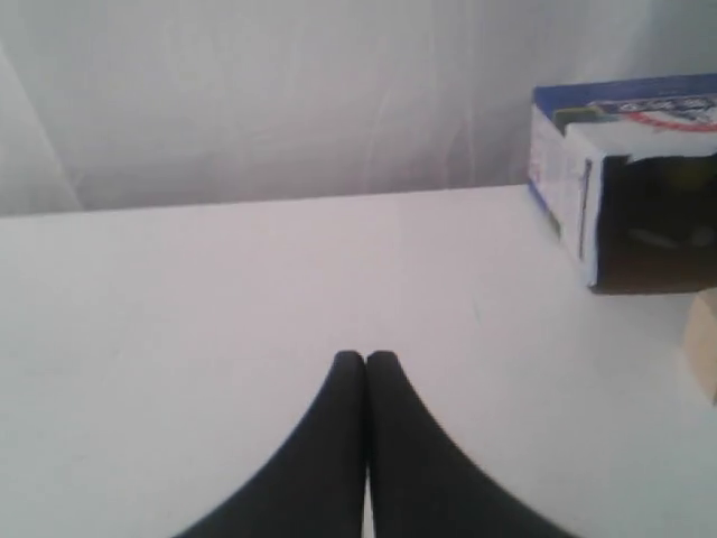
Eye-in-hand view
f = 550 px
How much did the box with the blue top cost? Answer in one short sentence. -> I can't tell the price of the box from a photo.
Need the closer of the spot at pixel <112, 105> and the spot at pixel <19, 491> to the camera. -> the spot at pixel <19, 491>
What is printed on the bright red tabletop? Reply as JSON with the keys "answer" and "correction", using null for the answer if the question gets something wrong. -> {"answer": null, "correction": "The tabletop is white, not bright red, and no print is visible on it."}
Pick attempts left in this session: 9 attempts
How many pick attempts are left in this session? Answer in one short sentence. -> There are 9 attempts left in this session.
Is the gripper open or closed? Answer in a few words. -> The gripper is closed.
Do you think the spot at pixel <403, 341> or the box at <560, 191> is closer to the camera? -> the spot at pixel <403, 341>
